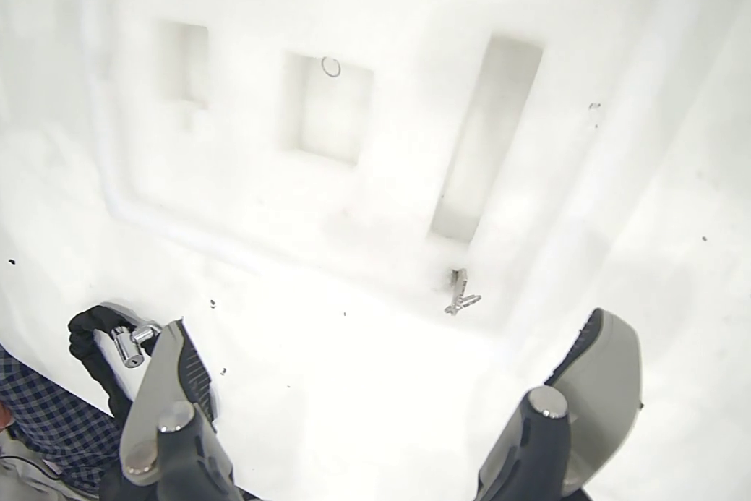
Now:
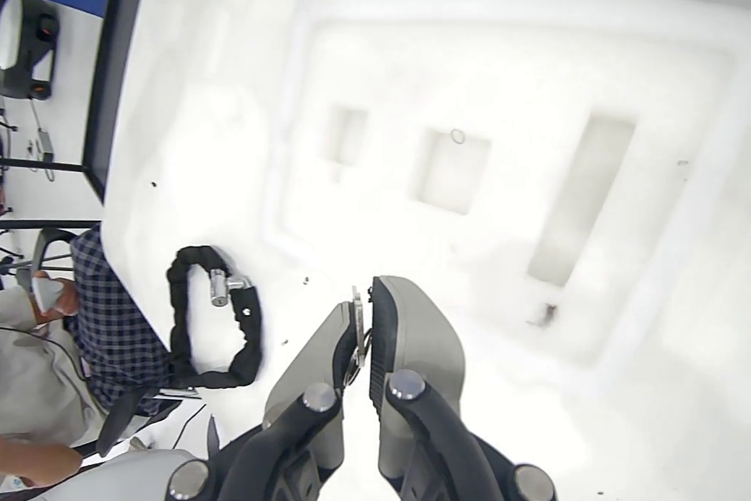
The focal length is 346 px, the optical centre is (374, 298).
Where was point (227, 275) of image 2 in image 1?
[131, 330]
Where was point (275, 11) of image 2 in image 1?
[37, 19]
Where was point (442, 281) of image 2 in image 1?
[341, 260]
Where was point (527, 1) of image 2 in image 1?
out of view
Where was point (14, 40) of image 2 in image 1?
out of view
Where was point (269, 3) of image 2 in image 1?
[27, 11]
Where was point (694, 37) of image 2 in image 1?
out of view
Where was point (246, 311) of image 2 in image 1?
hidden
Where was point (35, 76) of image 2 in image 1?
out of view
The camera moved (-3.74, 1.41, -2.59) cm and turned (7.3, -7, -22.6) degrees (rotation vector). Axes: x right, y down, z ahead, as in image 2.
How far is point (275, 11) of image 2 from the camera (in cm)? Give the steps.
Same point in image 1: (37, 19)
Lens distortion: too large to triangulate
Depth by eye ≈ 31.9 cm
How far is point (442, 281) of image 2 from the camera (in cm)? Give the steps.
Same point in image 1: (341, 260)
Lens distortion: small
With the camera's turn undone = (341, 260) rotated by (-7.3, 7, 22.6) degrees = (391, 302)
Disparity in x = 391 - 442 = -51 px
Pixels from centre = 391 - 374 = 17 px
Depth = (focal length · move right - pixels from centre · move ahead) / disparity = (346 · (-3.74) - 17 · (-2.59)) / (-51) = (-1294.04 - (-44.03)) / (-51) = -1250.01 / (-51) = 24.5 cm
